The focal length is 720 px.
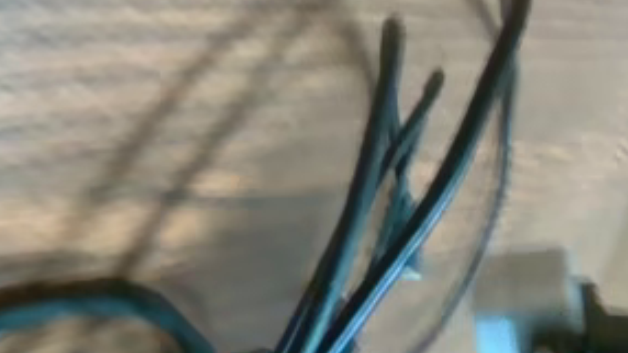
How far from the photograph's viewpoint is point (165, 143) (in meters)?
0.15

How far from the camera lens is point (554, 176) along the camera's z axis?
0.46 meters

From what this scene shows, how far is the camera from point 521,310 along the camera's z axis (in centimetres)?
15.4

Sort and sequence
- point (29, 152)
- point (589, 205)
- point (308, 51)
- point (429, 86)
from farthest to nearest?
point (589, 205) → point (429, 86) → point (308, 51) → point (29, 152)

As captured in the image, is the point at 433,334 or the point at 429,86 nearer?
the point at 429,86

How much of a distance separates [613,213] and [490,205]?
1.529ft

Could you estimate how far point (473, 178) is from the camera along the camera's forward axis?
1.060 feet

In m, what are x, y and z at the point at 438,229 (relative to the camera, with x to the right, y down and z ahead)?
(0.053, 0.023, 0.308)

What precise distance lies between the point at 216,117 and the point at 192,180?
0.049 ft

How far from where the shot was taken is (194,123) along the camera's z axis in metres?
0.15

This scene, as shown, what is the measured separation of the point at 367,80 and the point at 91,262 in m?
0.10

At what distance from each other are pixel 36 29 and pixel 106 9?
14 millimetres

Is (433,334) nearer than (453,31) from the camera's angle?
No

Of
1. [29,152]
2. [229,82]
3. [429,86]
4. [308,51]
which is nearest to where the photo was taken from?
[29,152]

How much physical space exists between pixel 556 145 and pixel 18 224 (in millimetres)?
368

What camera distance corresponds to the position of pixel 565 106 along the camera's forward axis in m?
0.41

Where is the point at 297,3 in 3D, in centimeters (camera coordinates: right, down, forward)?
(-0.4, -3.9, 16.7)

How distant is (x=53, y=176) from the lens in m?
0.12

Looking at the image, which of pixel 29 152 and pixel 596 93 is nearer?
pixel 29 152

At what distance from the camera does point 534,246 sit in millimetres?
494

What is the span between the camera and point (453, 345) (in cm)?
41.6

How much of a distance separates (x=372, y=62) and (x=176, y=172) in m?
0.08

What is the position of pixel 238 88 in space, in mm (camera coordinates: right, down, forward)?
(-17, -19, 160)
